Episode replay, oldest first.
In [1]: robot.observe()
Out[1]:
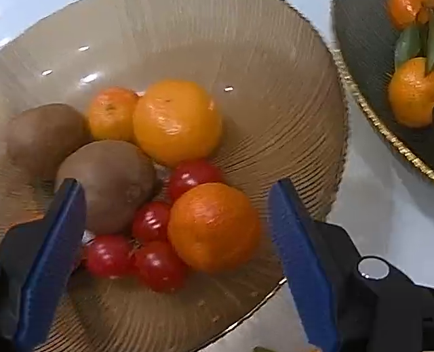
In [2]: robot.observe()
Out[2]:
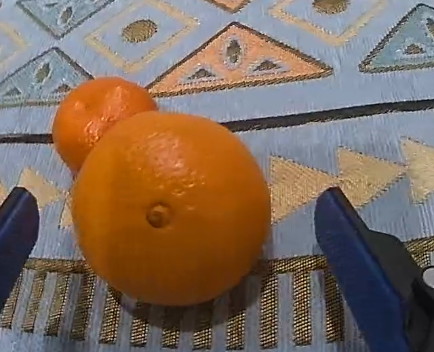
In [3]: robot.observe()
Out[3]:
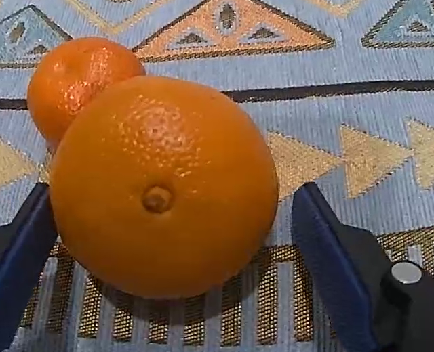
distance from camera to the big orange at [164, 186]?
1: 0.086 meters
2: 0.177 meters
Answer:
1
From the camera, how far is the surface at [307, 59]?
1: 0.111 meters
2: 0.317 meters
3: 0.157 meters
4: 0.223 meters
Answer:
3
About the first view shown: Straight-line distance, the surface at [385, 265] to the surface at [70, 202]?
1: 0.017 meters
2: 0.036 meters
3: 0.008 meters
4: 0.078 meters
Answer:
4
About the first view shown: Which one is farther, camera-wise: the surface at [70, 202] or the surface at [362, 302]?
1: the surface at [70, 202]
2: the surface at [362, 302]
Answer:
1
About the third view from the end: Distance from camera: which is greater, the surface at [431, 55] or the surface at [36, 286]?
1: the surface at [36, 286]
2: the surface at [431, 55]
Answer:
2
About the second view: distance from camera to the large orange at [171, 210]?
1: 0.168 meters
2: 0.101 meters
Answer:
2
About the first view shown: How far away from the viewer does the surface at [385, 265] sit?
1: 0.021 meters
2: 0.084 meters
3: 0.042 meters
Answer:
2
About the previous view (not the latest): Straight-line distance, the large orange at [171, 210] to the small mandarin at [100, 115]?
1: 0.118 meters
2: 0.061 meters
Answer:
2
